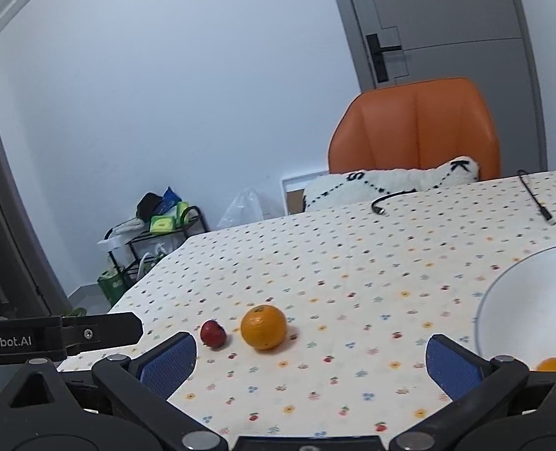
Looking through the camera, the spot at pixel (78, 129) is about 2085 millimetres away.
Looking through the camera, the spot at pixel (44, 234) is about 2527 millimetres away.
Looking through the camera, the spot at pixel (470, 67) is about 1426 millimetres away.
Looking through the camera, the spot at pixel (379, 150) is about 973 millimetres away.
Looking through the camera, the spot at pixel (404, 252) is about 385 millimetres away.
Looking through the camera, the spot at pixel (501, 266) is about 297 millimetres away.
